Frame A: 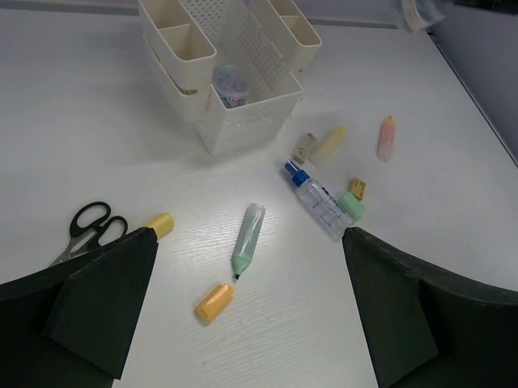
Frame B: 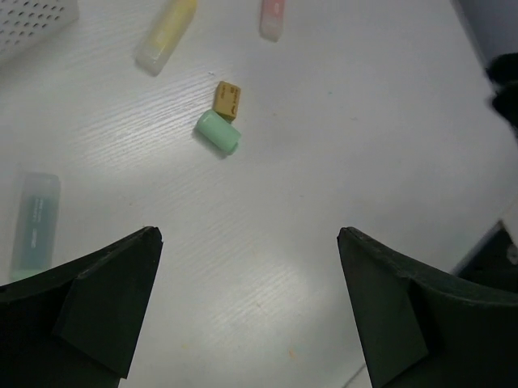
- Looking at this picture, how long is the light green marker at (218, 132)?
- 4.2 centimetres.
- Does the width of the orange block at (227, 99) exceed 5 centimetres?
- No.
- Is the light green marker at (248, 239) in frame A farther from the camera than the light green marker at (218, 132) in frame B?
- Yes.
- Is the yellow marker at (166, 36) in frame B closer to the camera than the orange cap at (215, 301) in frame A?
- Yes.
